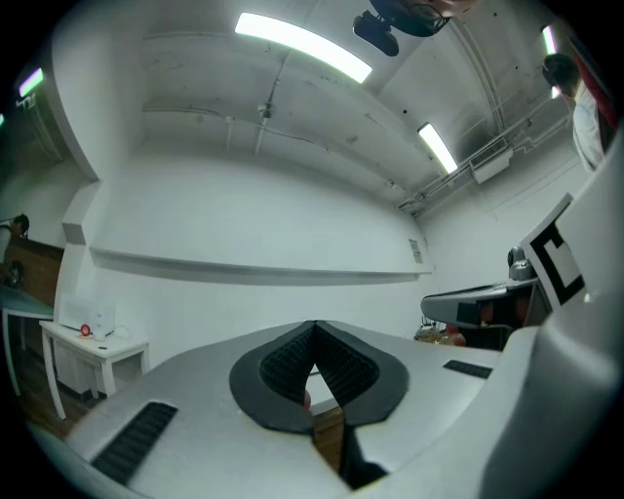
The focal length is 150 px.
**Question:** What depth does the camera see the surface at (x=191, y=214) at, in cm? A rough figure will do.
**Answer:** 112

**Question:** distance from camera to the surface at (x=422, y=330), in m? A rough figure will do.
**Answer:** 2.11

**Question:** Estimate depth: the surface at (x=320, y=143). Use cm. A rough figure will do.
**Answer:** 173

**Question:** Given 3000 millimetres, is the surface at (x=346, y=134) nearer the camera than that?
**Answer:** Yes.

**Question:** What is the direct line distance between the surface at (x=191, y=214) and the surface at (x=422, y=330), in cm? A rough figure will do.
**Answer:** 375

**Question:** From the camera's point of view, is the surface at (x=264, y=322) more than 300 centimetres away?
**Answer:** No.

